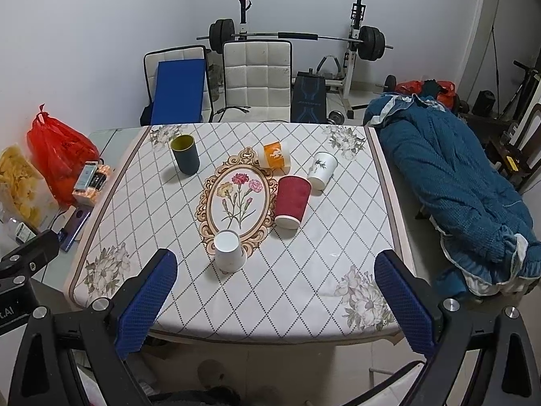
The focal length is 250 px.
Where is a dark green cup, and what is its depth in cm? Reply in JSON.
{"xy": [183, 146], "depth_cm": 70.4}
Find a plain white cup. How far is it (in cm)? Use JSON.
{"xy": [230, 257], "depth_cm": 49.7}
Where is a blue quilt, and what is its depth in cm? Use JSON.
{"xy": [483, 221], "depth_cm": 89.2}
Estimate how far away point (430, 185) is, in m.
1.211
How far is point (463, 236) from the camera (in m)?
0.921
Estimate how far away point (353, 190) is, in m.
0.702
